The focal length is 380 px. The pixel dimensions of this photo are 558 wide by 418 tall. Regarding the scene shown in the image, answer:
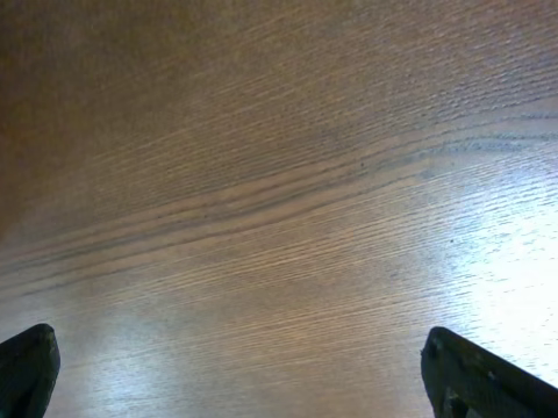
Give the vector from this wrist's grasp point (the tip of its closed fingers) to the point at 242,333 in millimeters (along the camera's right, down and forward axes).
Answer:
(-15, 51, 164)

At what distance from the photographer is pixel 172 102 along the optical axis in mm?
210

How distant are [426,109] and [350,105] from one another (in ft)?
0.126

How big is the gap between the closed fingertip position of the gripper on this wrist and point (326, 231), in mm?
142

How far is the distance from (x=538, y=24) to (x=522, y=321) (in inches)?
6.45

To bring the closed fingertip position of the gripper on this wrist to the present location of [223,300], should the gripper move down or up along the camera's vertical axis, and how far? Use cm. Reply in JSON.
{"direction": "down", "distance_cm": 2.6}

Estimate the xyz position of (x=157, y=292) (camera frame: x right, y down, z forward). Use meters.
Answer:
(-0.084, 0.057, 0.252)

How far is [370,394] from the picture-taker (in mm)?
267

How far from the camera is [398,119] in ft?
0.678

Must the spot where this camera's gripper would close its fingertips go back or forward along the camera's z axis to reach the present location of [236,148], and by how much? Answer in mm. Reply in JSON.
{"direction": "forward", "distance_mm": 122}

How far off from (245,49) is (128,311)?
0.192 m

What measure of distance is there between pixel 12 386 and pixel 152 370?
0.738ft

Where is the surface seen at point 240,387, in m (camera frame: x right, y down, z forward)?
(-0.029, 0.130, 0.273)

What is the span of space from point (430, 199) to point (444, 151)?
2.7cm

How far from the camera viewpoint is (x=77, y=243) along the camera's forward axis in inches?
9.60

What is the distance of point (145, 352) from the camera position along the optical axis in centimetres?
27.0

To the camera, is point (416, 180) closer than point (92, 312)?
Yes

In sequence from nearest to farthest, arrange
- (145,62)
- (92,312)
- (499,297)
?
(145,62), (499,297), (92,312)

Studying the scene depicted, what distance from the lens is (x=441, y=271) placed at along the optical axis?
0.766 feet

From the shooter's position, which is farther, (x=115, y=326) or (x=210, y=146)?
(x=115, y=326)

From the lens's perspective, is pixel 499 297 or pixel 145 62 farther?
pixel 499 297

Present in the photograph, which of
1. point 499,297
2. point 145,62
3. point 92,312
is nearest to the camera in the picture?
point 145,62

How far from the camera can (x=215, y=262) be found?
24.1cm

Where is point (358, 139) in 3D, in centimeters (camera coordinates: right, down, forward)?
(4.3, -3.8, 21.1)

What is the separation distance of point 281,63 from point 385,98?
0.188ft

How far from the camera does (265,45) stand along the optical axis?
198 mm

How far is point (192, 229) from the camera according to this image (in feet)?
0.771
